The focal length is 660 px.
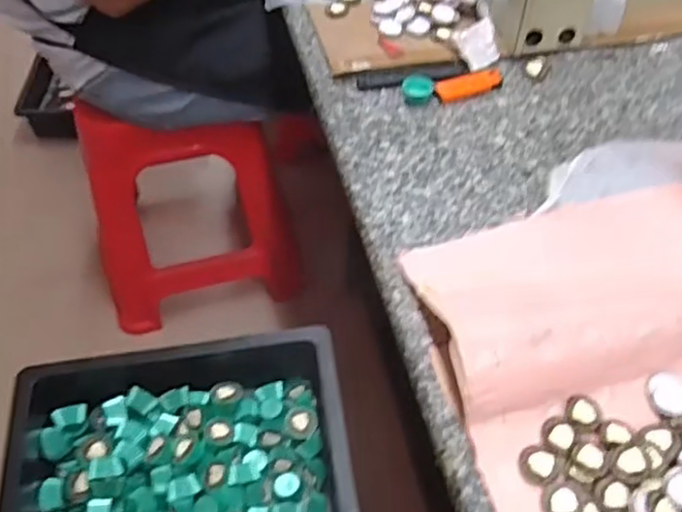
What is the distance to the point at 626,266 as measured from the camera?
0.56 meters

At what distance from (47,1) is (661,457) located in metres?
0.96

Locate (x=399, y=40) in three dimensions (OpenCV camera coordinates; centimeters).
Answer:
(7.1, -25.3, 78.8)

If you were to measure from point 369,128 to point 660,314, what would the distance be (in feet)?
1.14

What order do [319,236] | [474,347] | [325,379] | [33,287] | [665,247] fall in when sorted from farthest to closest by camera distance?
[33,287]
[319,236]
[325,379]
[665,247]
[474,347]

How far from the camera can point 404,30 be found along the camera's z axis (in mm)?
805

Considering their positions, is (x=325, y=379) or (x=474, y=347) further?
(x=325, y=379)

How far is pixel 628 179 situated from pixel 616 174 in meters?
0.01

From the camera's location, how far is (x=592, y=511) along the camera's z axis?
0.43 meters

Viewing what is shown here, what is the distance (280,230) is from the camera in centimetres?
131.8

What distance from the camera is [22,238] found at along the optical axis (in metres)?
1.56

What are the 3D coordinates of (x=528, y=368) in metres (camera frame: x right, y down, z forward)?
(0.139, 0.084, 0.476)

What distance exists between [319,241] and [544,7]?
2.255ft

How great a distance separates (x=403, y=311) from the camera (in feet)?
1.80

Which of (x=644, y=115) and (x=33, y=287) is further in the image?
(x=33, y=287)

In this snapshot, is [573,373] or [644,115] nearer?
[573,373]

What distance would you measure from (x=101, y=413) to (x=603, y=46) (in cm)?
72.5

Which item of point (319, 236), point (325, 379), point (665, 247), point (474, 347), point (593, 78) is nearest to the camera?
point (474, 347)

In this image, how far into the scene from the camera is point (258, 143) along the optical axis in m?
1.26

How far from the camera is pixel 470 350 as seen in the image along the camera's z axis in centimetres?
47.6

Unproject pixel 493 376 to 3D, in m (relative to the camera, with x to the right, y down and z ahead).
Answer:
(0.112, 0.088, 0.472)

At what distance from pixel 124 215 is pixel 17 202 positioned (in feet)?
1.73

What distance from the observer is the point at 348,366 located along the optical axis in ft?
4.38
